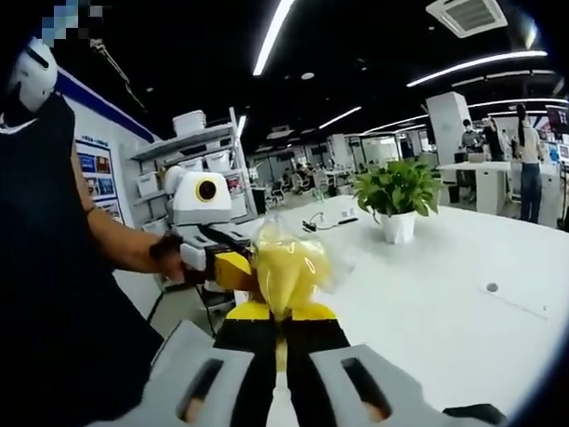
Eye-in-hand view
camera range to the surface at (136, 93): 181 centimeters.
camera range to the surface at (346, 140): 539 centimeters.
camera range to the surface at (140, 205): 206 centimeters.
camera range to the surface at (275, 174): 576 centimeters.
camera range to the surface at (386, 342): 29 centimeters.
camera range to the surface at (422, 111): 393 centimeters.
